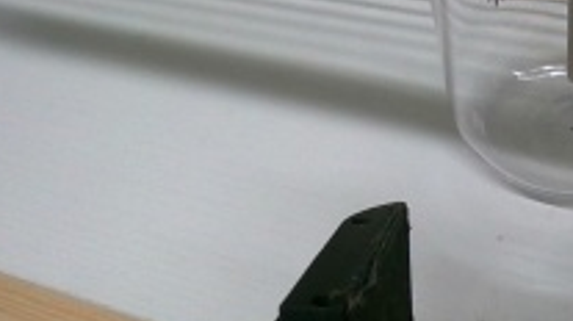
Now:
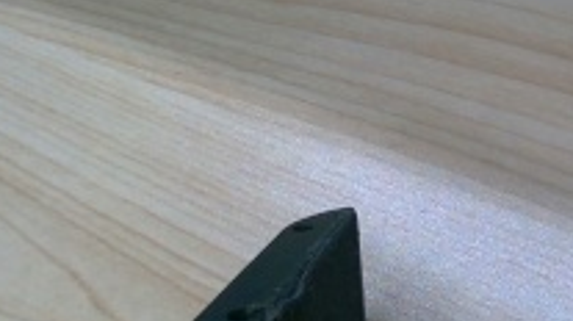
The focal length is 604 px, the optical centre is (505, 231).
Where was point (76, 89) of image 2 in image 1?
out of view
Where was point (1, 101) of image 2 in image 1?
out of view
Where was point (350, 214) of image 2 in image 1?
on the gripper
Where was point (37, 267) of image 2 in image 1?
out of view
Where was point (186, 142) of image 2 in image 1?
out of view
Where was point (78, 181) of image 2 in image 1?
out of view
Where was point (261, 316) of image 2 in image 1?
on the gripper
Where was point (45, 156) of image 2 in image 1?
out of view
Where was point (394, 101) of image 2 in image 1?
out of view
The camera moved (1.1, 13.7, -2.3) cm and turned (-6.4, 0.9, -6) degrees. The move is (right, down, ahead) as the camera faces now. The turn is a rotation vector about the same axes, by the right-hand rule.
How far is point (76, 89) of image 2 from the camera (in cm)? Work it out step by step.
Same point in image 1: out of view, so can't triangulate
Depth ≈ 13.2 cm
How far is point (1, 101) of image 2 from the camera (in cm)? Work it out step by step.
Same point in image 1: out of view, so can't triangulate
Depth ≈ 13.0 cm
